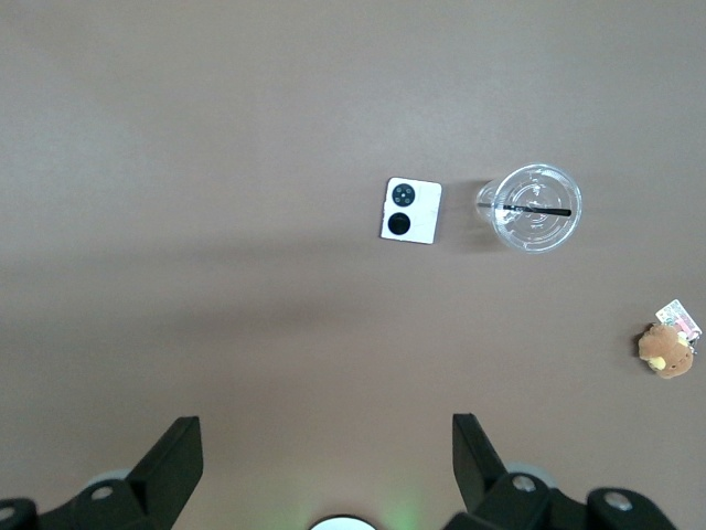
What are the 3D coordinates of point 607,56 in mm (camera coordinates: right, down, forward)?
(331, -276, 556)

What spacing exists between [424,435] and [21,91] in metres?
0.77

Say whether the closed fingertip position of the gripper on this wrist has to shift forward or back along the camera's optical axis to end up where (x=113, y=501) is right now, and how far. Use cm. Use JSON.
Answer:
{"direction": "back", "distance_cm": 6.4}

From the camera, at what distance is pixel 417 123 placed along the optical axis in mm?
578

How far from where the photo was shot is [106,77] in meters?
0.57

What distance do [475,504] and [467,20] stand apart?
0.59m

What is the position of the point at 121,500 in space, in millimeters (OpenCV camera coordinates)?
(-56, 56, 100)

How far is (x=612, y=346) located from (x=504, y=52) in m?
0.45

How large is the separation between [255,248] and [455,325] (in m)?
0.31

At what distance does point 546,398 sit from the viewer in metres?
0.66

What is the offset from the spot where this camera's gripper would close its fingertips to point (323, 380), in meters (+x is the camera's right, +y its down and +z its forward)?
(-0.038, 0.115, 0.494)

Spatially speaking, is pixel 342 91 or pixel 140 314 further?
pixel 140 314

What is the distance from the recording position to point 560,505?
0.10 meters

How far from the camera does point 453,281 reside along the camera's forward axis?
62.2 cm

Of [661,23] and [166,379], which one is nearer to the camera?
[661,23]

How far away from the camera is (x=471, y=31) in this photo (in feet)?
1.81

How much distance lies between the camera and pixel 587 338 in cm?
63.6

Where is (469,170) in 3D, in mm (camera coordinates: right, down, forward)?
(157, -133, 590)

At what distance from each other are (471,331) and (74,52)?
0.68m

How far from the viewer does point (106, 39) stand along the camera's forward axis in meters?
0.56

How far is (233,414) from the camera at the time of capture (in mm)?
672

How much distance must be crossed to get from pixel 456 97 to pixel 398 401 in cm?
45.0

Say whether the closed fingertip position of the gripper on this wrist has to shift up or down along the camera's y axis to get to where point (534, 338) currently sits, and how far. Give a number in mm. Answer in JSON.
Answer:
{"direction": "down", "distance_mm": 48}

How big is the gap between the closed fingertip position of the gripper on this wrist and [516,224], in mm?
375
